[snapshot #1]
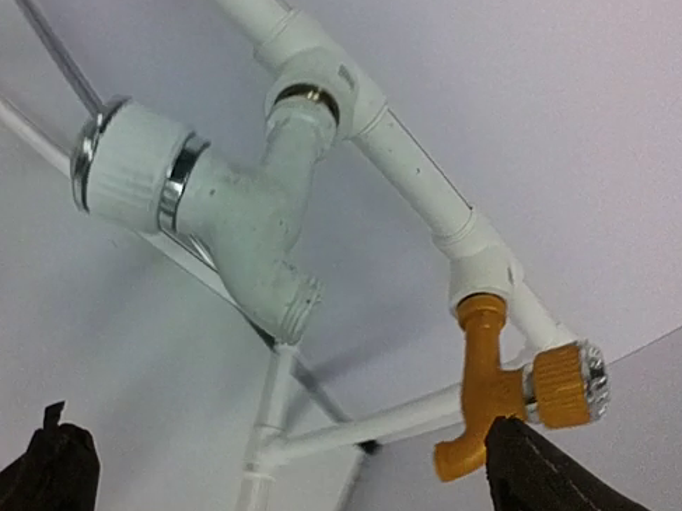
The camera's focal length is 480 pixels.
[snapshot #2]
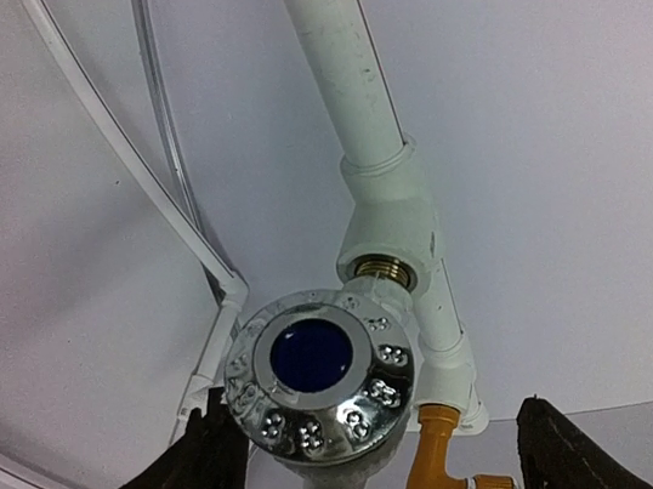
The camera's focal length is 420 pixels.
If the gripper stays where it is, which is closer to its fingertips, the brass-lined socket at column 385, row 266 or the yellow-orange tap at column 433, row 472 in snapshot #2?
the brass-lined socket
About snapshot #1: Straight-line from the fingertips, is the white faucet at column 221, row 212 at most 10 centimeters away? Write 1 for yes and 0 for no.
1
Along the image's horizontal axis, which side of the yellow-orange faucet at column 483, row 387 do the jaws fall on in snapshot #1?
left
